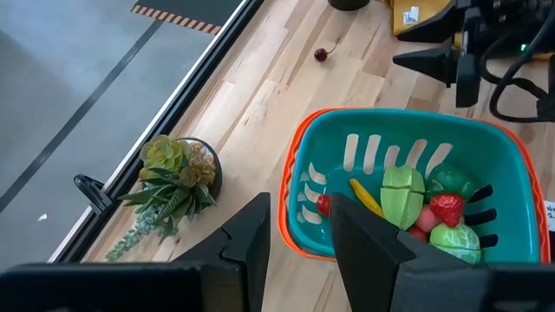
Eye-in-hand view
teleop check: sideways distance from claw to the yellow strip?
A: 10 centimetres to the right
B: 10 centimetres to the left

A

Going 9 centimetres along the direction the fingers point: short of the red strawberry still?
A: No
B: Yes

B

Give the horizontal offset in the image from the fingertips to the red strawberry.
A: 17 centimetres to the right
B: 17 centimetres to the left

A

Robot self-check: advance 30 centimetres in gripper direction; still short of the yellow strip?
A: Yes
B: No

B

